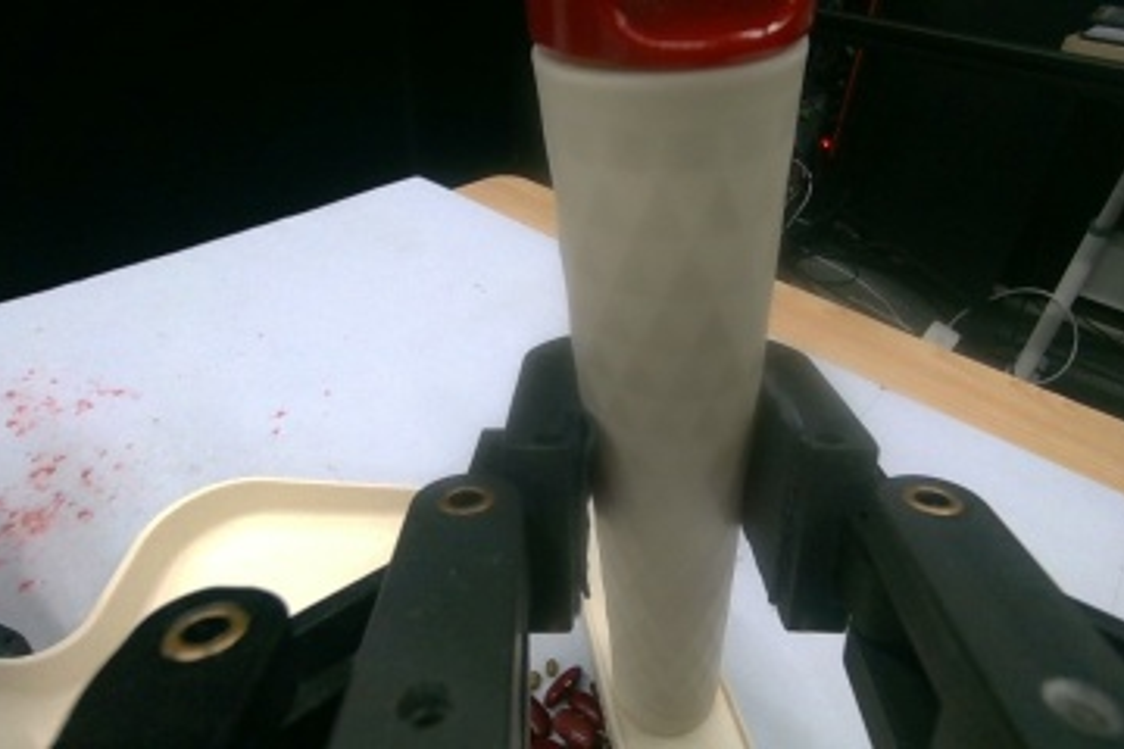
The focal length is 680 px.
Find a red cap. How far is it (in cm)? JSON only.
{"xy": [607, 32], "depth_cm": 5.6}
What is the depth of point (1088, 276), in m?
1.35
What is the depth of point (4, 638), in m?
0.20
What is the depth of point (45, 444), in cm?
28.9
